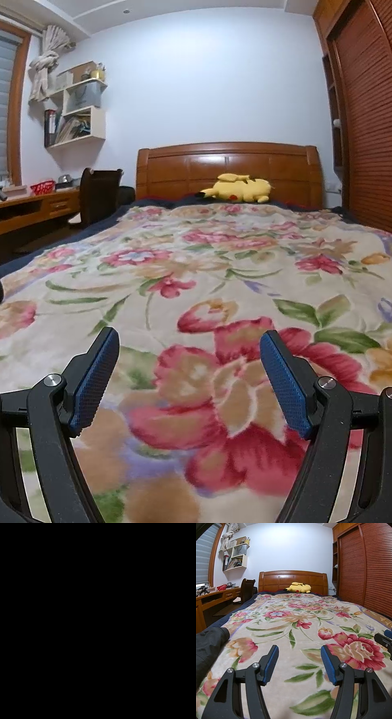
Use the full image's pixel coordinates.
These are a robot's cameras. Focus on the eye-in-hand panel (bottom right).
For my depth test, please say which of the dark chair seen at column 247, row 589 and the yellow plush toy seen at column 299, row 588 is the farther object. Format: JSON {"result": "yellow plush toy"}
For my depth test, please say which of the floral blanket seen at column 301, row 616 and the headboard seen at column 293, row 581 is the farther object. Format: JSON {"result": "headboard"}
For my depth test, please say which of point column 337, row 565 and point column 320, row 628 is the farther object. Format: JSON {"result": "point column 337, row 565"}
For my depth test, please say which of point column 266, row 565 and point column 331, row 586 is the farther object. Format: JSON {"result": "point column 331, row 586"}
